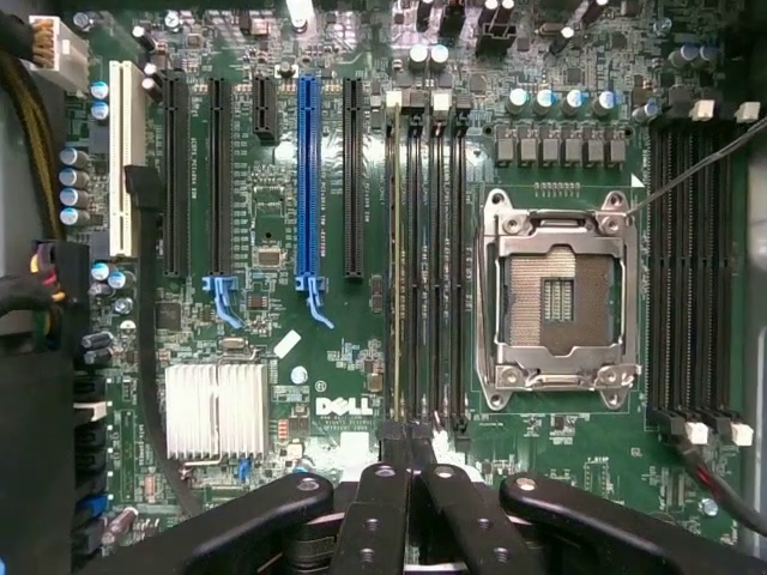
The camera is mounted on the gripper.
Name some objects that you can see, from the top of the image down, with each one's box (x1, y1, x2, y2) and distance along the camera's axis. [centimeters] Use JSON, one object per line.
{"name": "green computer motherboard", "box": [68, 0, 741, 544], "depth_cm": 22.2}
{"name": "black flat cable", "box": [125, 165, 203, 518], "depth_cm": 20.1}
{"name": "silver metal heatsink", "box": [165, 364, 267, 460], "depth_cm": 21.4}

